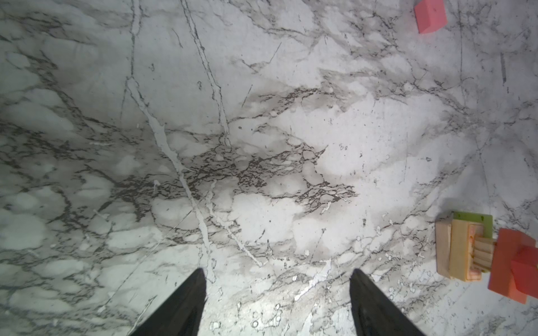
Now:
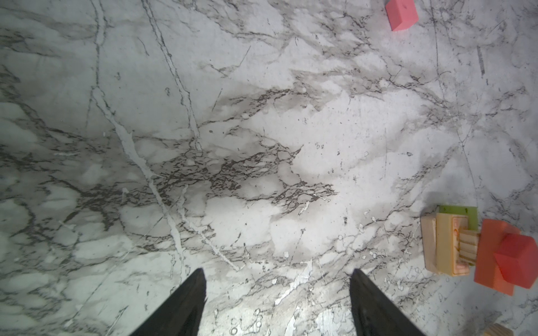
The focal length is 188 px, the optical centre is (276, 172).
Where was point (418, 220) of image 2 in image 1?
[432, 225]
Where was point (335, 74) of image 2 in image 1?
[362, 76]
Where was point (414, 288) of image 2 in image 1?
[425, 291]
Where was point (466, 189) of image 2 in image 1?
[480, 197]
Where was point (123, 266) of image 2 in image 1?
[153, 257]
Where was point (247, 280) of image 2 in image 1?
[269, 276]
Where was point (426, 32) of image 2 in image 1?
[452, 36]
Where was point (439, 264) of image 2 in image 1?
[451, 269]
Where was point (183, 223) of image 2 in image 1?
[211, 218]
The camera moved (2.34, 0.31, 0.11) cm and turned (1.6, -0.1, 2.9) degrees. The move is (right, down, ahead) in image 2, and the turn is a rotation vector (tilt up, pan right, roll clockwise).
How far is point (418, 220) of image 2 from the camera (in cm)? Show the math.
Same point in image 1: (432, 225)
Lens distortion: small
Corrected for the turn = (432, 225) rotated by (-1.6, 0.1, -2.9) degrees = (436, 223)
Shift in x = 436 - 418 = 18 px
Pixels from centre = 436 - 276 = 160 px
Depth = (focal length * move right - pixels from centre * move ahead) / shift = (188 * 2.34 - 160 * 0.11) / 18 = (439.92 - 17.6) / 18 = 422.32 / 18 = 23.5 cm
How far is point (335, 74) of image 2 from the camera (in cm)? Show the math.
Same point in image 1: (362, 76)
Lens distortion: small, but non-square pixels can throw off triangulation
Estimated depth ≈ 20.2 cm
